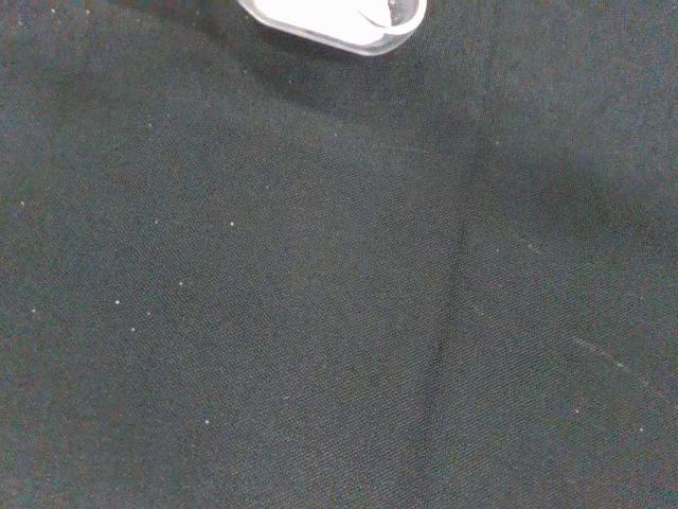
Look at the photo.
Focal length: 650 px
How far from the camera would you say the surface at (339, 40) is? Approx. 199 mm
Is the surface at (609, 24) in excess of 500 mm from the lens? Nope
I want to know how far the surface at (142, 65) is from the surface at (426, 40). Approx. 90 mm
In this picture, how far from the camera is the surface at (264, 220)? Approx. 184 mm
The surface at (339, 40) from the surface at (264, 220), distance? Approx. 62 mm
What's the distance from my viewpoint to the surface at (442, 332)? Approx. 187 mm
